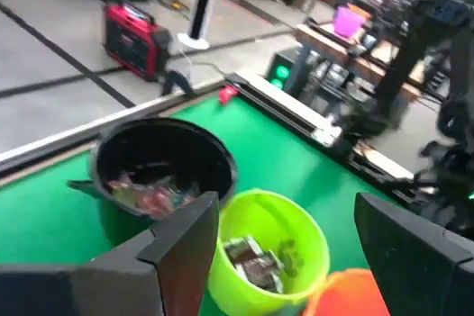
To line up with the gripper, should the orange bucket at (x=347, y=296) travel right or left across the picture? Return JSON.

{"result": "left"}

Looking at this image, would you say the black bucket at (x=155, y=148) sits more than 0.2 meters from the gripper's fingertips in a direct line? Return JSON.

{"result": true}

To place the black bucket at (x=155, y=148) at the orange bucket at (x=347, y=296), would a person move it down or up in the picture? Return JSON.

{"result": "down"}

